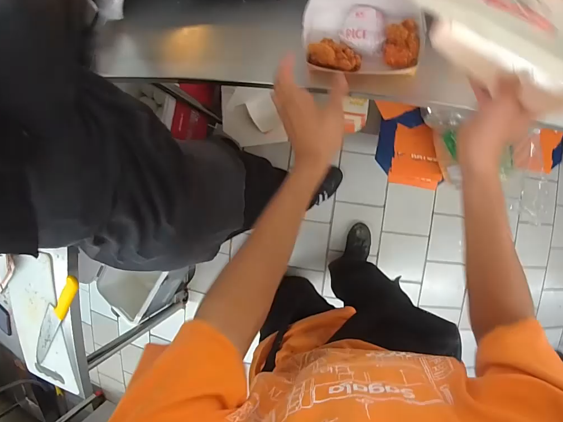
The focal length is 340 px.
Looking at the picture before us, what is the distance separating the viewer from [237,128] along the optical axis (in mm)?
1071

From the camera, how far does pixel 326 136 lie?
392 mm

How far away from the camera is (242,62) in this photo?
0.653 metres

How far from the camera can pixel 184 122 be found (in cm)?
100.8

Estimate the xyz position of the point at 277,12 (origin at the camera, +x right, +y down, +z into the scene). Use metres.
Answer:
(-0.021, -0.367, 0.569)

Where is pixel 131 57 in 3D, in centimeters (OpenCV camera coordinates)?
(-35.8, -32.8, 67.0)

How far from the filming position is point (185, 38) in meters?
0.631

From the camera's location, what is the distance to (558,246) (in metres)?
1.153

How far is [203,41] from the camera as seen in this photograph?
2.079 ft

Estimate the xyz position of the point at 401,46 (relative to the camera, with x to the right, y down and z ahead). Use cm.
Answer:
(17.3, -24.5, 44.5)

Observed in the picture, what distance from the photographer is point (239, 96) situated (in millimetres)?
969

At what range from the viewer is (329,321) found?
53.5cm
